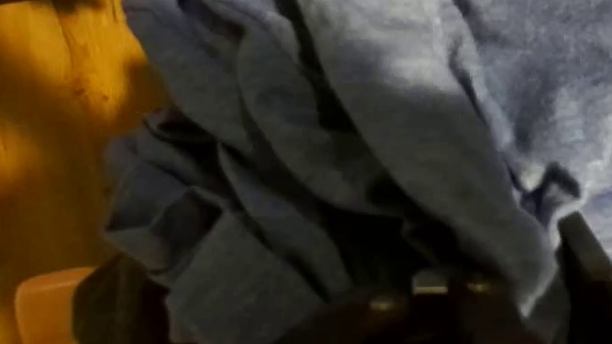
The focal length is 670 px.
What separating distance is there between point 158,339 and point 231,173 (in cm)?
7.8

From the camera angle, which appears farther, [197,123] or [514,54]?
[197,123]

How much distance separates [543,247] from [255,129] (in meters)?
0.09

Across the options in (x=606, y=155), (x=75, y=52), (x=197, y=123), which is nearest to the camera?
(x=606, y=155)

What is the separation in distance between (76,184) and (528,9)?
1.11 metres

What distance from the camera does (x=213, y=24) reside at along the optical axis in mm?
192

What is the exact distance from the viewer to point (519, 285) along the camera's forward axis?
13.1cm

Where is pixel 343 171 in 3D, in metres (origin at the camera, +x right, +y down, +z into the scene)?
(0.009, 0.000, 0.162)

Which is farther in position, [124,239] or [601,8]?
[124,239]

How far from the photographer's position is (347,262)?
0.17 m

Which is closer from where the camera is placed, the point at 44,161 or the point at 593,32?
the point at 593,32

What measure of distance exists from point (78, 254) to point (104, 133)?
0.21 meters

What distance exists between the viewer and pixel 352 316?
0.12 metres

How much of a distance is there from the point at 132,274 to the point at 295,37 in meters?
0.12

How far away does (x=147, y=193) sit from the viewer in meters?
0.21

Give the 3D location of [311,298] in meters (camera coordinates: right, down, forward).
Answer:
(0.002, 0.033, 0.177)

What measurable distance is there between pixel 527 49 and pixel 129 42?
3.564 feet

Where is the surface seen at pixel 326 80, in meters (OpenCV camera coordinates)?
(0.005, -0.022, 0.164)

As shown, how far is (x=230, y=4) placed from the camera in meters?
0.18

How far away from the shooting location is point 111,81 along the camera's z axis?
46.30 inches

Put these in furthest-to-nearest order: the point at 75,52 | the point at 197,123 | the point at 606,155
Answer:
the point at 75,52 → the point at 197,123 → the point at 606,155

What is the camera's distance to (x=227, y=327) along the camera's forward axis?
0.590 ft

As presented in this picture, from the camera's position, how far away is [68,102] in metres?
1.18
